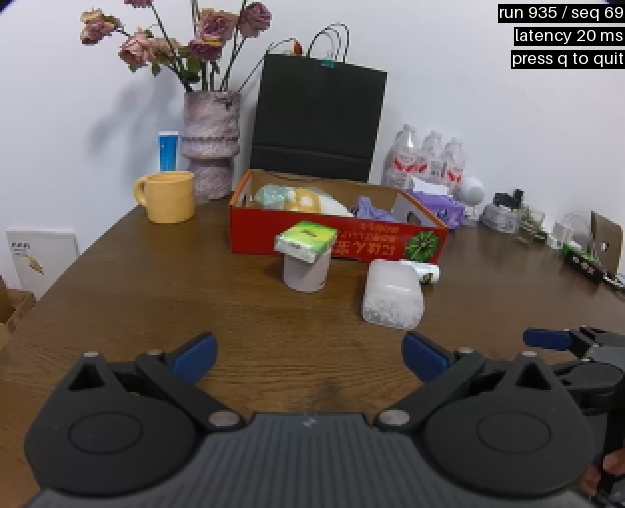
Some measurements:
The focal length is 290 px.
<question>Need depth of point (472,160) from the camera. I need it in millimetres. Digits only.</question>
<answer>718</answer>
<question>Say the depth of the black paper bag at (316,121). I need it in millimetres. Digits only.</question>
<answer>540</answer>
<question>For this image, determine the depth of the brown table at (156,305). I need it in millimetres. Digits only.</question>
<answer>289</answer>
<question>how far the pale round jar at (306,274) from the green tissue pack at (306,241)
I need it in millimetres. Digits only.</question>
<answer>46</answer>
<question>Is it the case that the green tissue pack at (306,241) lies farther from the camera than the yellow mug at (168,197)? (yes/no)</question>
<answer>no</answer>
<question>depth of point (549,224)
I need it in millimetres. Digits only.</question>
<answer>843</answer>
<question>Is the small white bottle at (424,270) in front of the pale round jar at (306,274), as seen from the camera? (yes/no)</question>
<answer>no</answer>
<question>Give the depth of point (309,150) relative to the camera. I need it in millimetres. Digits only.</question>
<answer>566</answer>
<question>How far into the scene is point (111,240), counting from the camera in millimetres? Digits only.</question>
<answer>399</answer>
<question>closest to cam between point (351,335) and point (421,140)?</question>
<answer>point (351,335)</answer>
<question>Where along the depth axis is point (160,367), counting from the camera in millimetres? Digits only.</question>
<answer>81</answer>
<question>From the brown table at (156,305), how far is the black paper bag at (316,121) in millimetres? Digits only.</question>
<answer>454</answer>
